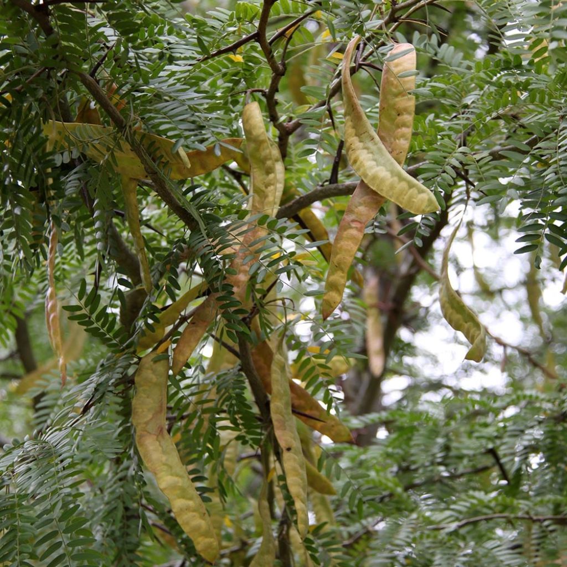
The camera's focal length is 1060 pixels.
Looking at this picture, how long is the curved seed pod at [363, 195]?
In the real world, the longest dimension of the curved seed pod at [363, 195] is about 15.0 cm.

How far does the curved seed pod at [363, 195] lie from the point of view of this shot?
From the lens, the curved seed pod at [363, 195] is about 55.7 cm away.

